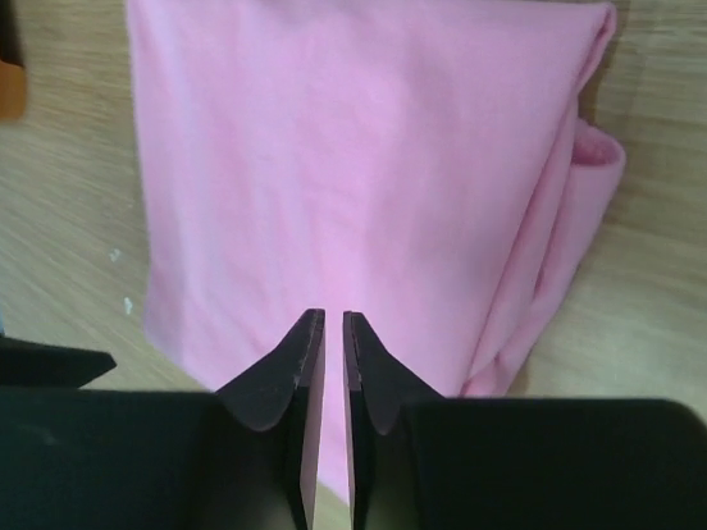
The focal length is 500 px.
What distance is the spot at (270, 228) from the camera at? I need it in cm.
22.8cm

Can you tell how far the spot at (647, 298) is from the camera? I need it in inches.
6.5in

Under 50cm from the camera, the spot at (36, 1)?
Yep

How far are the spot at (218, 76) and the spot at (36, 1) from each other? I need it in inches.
10.3in

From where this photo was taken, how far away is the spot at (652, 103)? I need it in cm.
15.1cm

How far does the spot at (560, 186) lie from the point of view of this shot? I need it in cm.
15.5cm

